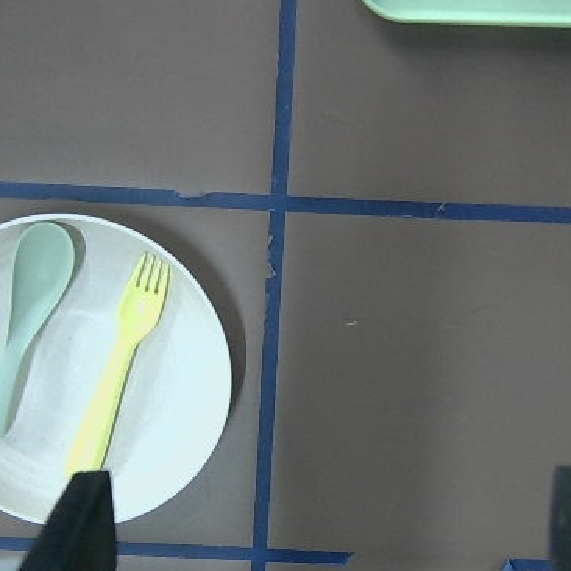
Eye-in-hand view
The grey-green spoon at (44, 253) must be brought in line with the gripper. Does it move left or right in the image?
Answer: Right
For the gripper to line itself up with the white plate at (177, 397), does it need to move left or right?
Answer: Left
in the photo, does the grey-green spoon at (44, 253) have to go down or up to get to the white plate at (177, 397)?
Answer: Down
